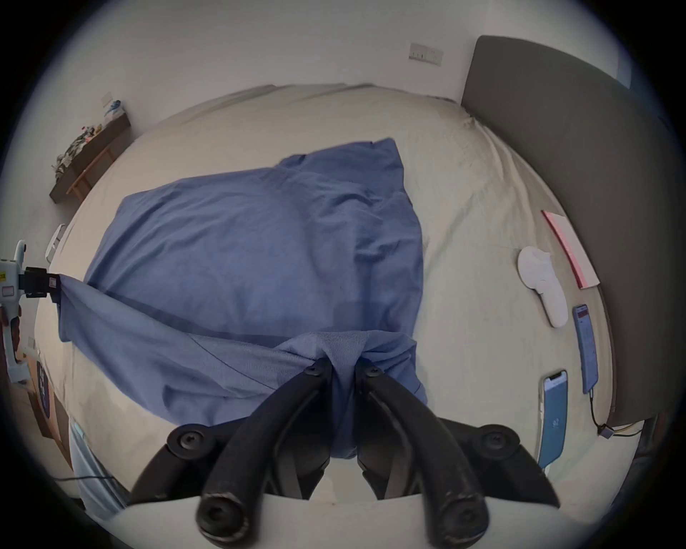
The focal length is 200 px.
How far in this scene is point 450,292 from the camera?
217 millimetres

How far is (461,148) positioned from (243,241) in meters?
0.557

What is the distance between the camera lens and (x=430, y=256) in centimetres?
23.8

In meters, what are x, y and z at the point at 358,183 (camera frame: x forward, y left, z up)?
(0.254, -0.021, 0.122)

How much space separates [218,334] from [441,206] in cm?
34.8

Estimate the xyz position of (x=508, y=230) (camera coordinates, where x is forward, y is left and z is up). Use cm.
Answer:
(27.6, -29.3, 7.9)

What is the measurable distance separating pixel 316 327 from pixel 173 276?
8.34 inches

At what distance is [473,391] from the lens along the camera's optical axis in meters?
0.162

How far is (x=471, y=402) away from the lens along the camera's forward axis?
0.156 metres

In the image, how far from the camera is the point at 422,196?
29.3 centimetres

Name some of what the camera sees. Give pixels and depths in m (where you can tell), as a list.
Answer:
- fabric [259, 252]: 0.230 m
- pink booklet [572, 248]
- dark grey headboard [579, 186]

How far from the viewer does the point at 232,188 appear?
29.4 centimetres

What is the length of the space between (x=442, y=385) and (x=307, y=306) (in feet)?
0.516

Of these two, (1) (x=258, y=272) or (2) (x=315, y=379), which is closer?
(2) (x=315, y=379)

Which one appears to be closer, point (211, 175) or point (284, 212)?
point (284, 212)

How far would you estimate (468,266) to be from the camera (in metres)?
0.235

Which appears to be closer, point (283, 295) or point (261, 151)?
point (283, 295)

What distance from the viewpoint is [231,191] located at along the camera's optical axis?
11.40 inches
